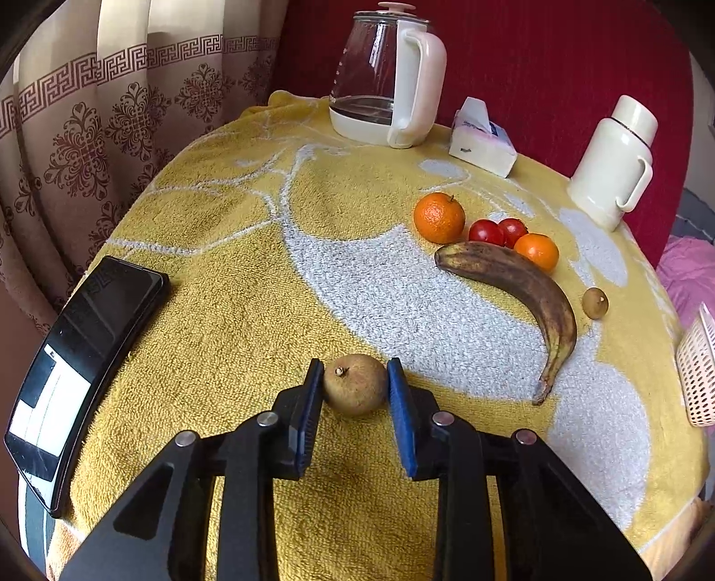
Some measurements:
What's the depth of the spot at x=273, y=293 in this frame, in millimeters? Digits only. 154
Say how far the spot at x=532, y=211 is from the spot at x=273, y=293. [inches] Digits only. 11
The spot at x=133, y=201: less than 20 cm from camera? no
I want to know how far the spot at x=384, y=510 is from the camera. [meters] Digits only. 0.09
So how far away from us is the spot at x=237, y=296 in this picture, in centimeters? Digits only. 15
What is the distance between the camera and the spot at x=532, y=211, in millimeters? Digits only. 262
